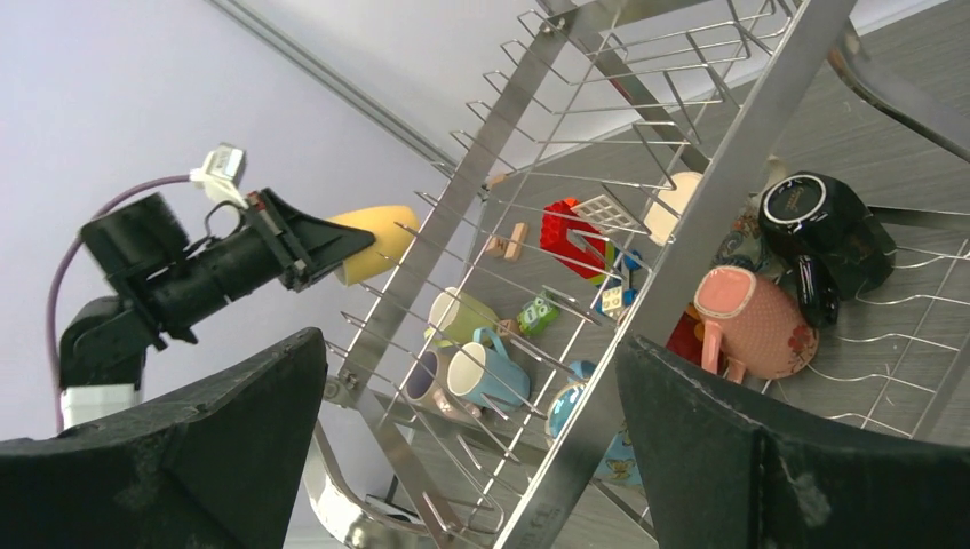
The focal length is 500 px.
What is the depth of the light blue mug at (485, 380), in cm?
73.3
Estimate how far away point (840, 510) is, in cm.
5.7
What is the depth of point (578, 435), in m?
0.215
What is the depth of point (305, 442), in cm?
13.2
